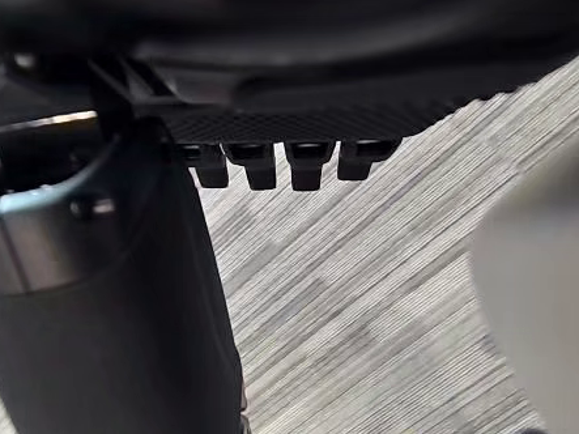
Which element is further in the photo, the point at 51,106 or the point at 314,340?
the point at 314,340

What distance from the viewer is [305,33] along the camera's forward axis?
44 mm

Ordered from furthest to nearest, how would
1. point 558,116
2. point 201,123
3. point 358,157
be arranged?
1. point 558,116
2. point 358,157
3. point 201,123

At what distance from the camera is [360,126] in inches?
2.96

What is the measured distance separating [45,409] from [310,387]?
605mm

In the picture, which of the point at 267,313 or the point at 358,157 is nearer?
the point at 358,157

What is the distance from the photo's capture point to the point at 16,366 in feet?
0.14

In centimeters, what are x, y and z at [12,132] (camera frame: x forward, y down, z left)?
(4.5, -1.0, 3.2)

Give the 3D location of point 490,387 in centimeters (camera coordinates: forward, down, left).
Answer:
(54.2, 23.4, -27.5)

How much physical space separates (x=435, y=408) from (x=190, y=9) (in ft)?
2.07

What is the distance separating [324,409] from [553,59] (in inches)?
24.46

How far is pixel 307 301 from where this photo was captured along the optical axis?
61.3 centimetres

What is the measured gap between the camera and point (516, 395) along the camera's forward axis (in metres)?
0.53

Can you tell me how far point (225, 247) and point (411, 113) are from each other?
1.989 ft

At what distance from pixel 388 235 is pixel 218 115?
0.56 meters

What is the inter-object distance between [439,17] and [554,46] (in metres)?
0.02

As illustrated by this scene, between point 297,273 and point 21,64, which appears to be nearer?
point 21,64

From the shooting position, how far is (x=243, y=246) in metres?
0.65

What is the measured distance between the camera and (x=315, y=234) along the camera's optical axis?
2.045ft

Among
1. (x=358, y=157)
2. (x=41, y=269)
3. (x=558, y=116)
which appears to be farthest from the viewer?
(x=558, y=116)

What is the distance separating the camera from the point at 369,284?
0.59 meters

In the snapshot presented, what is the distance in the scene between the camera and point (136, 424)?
48mm

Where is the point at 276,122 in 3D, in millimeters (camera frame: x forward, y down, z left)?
(72, -17, 2)
